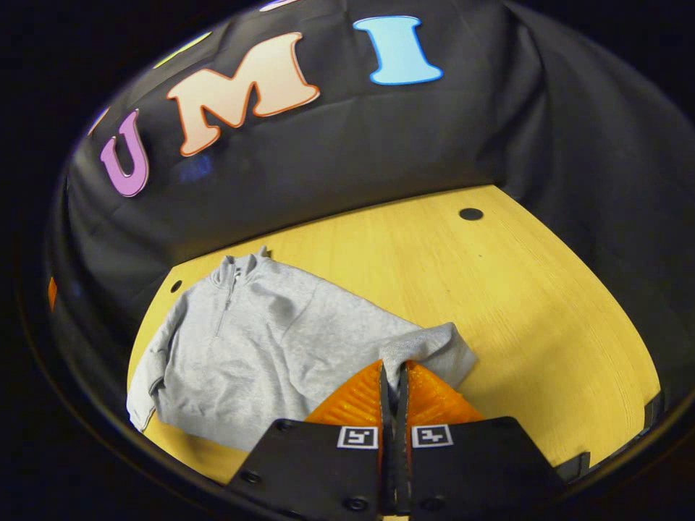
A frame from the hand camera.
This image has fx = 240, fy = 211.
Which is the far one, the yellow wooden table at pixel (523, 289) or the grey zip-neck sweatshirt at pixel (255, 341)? the grey zip-neck sweatshirt
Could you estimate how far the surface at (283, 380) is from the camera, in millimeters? approximately 267 millimeters
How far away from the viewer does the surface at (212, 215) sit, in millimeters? approximately 599 millimeters
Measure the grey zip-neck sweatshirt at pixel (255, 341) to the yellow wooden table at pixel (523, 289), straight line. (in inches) approximately 16.7 inches
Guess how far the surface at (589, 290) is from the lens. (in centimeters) approximately 20.8 centimeters
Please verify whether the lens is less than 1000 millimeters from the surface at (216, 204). yes
